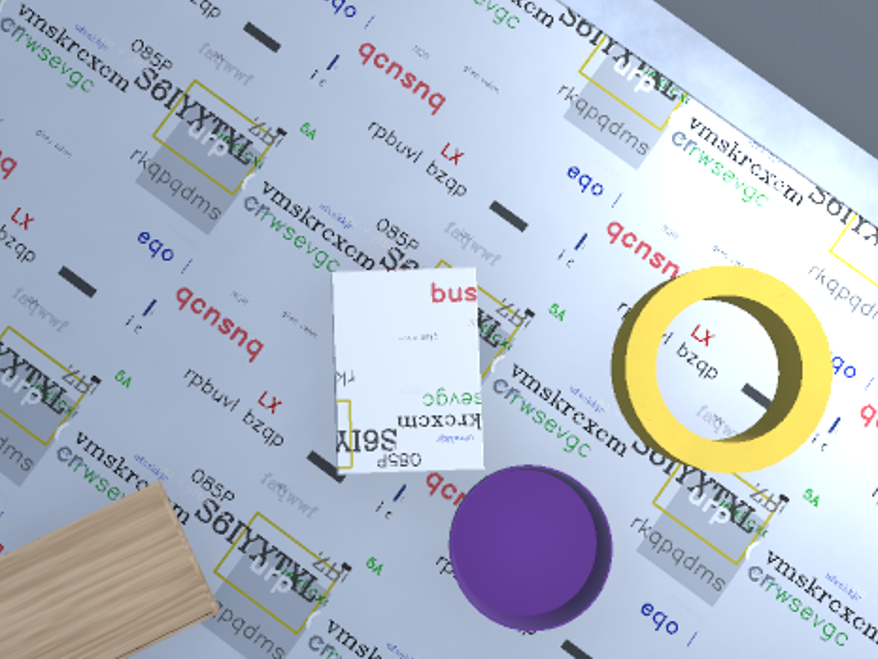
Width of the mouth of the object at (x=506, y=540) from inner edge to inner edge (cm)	8.2
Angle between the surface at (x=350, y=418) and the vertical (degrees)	90
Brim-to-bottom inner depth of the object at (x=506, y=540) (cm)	3.1
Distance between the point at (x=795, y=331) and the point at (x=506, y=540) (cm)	18.8
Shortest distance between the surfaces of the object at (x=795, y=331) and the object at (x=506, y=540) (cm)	4.2
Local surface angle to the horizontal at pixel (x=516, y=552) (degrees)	0
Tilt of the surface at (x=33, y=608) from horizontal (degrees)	0
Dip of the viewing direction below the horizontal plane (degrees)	86
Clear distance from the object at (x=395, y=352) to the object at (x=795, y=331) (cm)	7.4
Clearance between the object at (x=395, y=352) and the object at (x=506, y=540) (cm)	0.4
